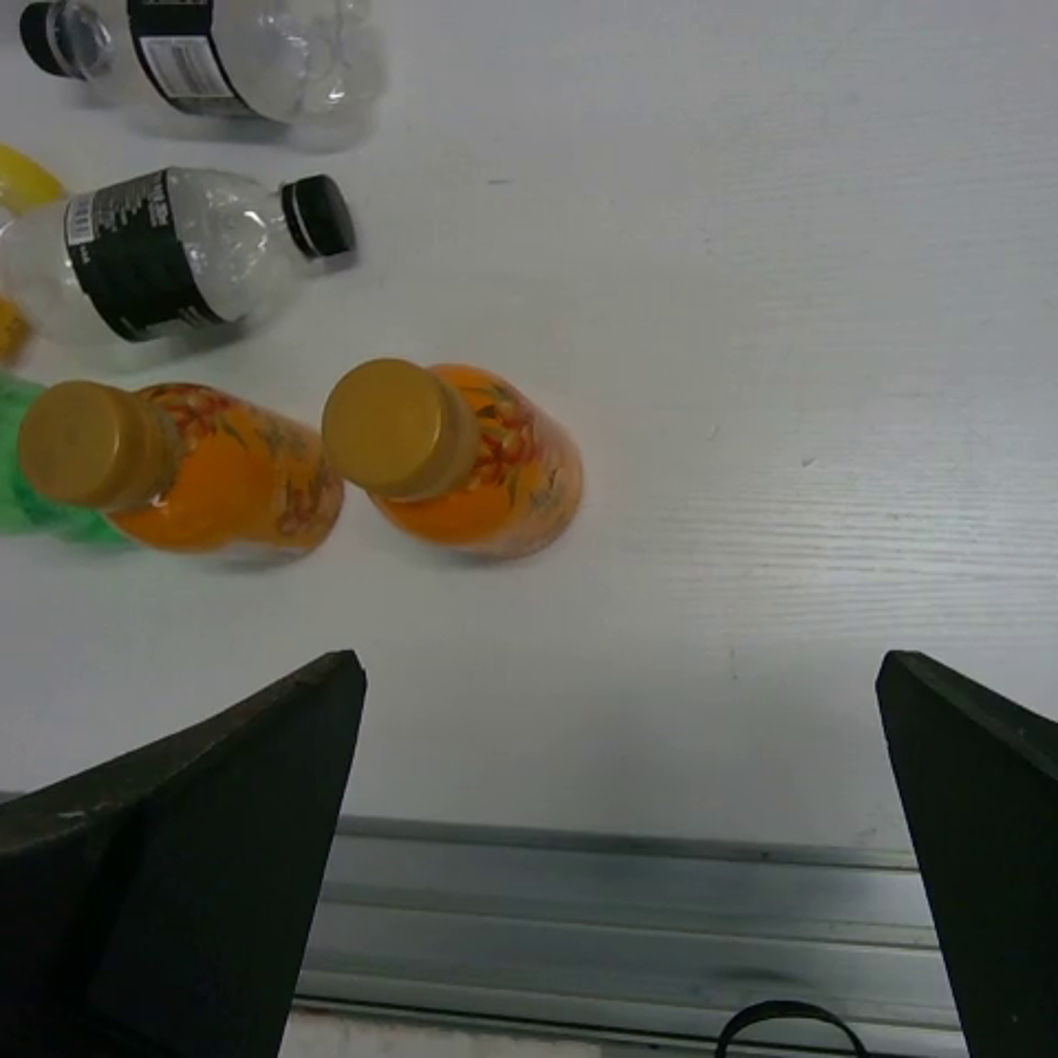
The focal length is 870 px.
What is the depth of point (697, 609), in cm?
33.9
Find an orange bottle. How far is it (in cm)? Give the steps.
Position in the image: (472, 472)
Edges: (394, 523), (511, 385)
Apparent size = sqrt((511 - 394)^2 + (523 - 385)^2) = 181 px
Actual size: about 5.9 cm
Distance from the camera = focal length * actual size / apparent size = 870 * 5.9 / 181 = 28.4 cm
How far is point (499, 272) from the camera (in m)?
0.367
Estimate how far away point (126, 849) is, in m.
0.082
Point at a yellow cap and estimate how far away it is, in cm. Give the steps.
Position in the image: (95, 446)
Edges: (85, 506), (109, 385)
Apparent size = sqrt((109 - 85)^2 + (506 - 385)^2) = 123 px
Actual size: about 3.8 cm
Distance from the camera = focal length * actual size / apparent size = 870 * 3.8 / 123 = 26.9 cm
